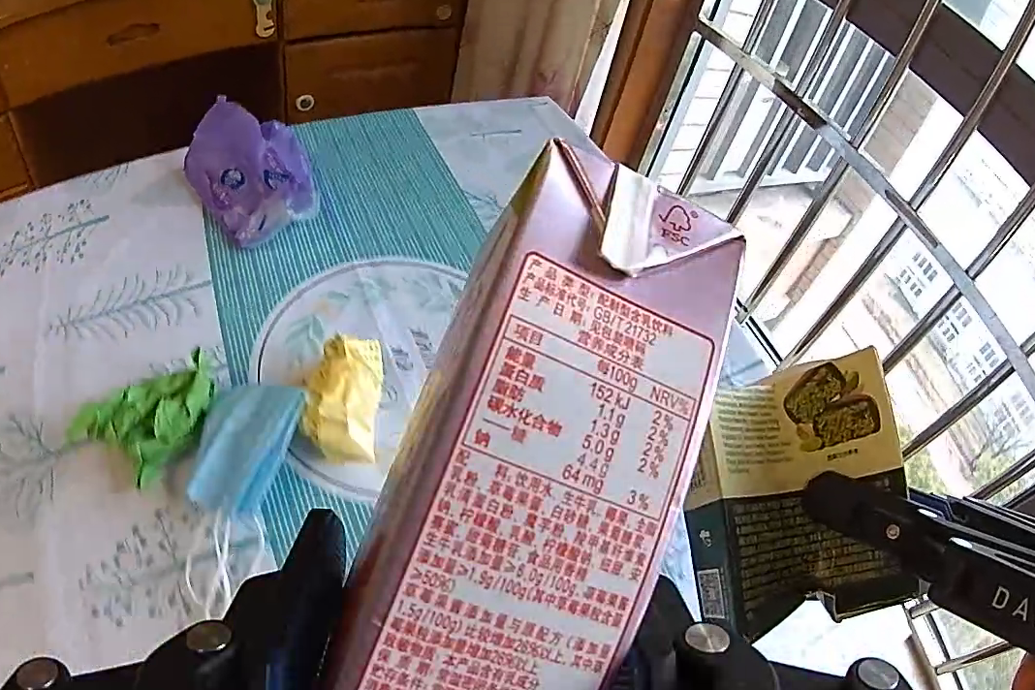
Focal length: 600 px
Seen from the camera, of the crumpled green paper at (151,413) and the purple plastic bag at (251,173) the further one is the purple plastic bag.
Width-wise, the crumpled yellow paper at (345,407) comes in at 44 mm.
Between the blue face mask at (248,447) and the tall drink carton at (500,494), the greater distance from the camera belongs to the blue face mask.
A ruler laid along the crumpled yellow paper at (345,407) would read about 78 mm.
